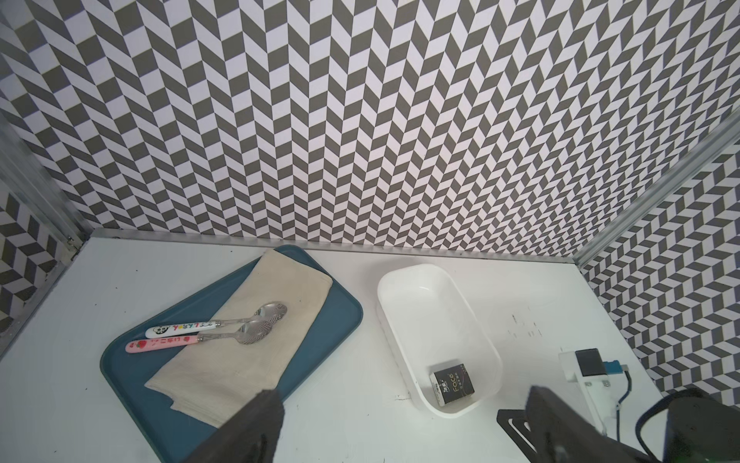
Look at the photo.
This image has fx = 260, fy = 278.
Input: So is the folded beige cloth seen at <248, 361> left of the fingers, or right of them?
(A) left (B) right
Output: A
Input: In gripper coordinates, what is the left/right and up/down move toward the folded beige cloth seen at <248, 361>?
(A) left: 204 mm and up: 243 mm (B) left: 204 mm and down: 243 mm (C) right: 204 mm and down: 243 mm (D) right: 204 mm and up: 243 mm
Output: B
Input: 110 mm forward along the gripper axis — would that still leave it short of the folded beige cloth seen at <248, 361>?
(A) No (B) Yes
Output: B
